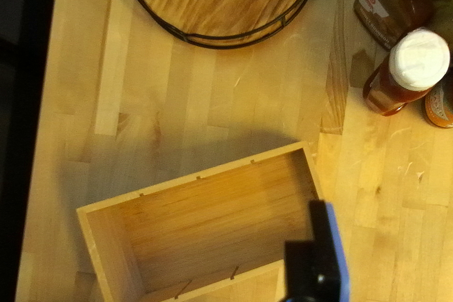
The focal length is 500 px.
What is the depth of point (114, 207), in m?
0.584
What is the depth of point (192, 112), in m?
0.622
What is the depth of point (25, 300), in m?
0.630
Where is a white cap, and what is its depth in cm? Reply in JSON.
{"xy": [420, 53], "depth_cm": 46.5}
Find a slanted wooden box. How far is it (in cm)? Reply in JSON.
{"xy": [190, 234], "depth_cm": 61.4}
